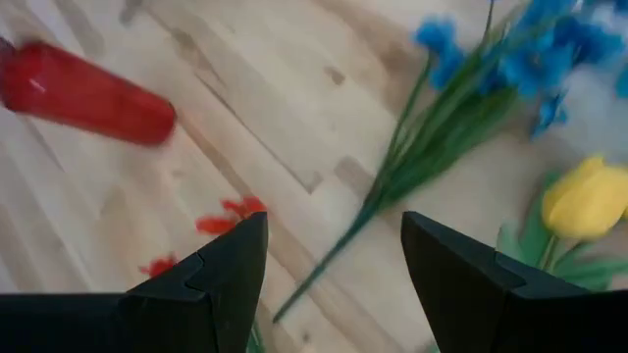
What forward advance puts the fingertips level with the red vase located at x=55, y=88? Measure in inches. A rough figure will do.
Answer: About 4 inches.
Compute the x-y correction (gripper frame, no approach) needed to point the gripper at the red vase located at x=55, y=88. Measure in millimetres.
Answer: Shift 177 millimetres to the left and 35 millimetres up.
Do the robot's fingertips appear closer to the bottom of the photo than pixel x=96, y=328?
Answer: No.
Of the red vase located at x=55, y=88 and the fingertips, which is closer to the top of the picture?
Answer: The red vase located at x=55, y=88 is nearer the top of the picture than the fingertips.
